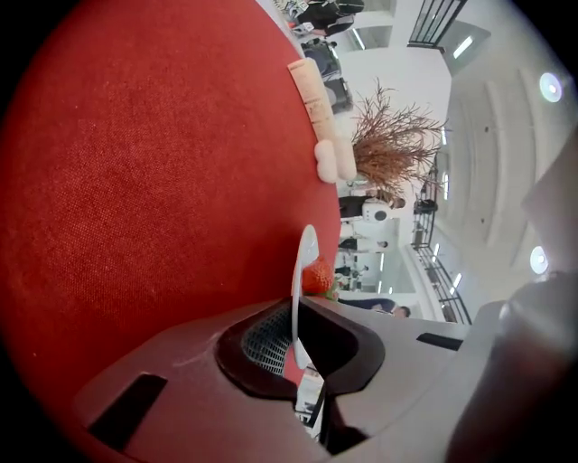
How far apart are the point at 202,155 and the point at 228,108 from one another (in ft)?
0.150

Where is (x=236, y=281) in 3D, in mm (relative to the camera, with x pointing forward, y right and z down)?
(78, -35, 31)

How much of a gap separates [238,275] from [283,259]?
0.057m

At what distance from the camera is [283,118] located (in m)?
0.143

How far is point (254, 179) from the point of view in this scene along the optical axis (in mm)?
97

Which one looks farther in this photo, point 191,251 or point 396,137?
point 396,137

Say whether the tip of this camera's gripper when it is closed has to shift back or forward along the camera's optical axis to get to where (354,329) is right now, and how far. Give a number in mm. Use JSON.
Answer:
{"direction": "back", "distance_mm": 52}

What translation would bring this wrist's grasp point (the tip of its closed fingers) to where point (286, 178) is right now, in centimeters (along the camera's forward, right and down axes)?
(3.4, -1.4, -11.1)

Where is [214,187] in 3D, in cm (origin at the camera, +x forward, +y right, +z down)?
(6.6, -4.2, -2.3)

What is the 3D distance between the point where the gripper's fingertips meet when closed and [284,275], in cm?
2.9

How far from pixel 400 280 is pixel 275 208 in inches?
194.56

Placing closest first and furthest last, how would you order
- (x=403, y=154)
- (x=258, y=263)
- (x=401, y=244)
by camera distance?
(x=258, y=263) < (x=403, y=154) < (x=401, y=244)

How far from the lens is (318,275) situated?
0.127m

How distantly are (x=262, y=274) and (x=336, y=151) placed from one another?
260 mm

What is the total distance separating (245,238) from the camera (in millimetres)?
88

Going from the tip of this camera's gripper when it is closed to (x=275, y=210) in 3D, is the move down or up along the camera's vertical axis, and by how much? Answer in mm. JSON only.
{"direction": "up", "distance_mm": 72}

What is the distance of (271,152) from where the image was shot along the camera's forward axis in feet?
0.388

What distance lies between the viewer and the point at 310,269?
128 mm

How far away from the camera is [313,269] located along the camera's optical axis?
128 millimetres

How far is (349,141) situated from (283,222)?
8.89 inches

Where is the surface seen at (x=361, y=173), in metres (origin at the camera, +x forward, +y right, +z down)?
(0.252, 0.142, -0.119)

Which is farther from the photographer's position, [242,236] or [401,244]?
[401,244]

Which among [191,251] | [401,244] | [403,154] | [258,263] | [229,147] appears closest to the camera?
[191,251]

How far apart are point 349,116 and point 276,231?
10.973 feet

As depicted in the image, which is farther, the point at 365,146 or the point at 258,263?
the point at 365,146

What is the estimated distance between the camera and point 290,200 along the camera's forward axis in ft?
0.494

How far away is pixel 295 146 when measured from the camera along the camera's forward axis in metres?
0.174
